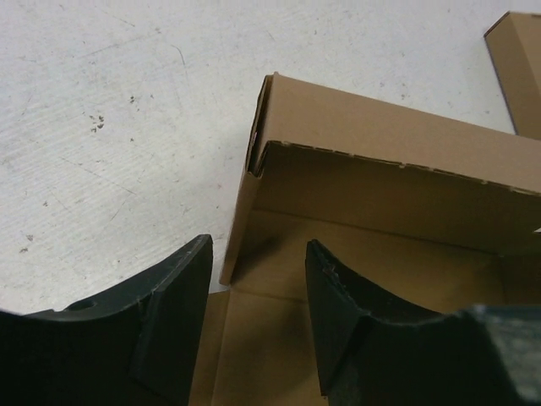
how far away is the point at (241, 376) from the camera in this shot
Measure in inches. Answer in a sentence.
The point at (241, 376) has a depth from the camera of 6.7 inches.
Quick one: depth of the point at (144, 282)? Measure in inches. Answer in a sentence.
The point at (144, 282) appears at a camera distance of 3.6 inches.
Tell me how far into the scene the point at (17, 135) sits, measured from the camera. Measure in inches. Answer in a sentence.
Looking through the camera, the point at (17, 135) is about 7.5 inches away.
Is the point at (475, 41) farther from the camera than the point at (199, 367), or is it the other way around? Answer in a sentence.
Given the point at (475, 41) and the point at (199, 367), the farther one from the lens is the point at (475, 41).
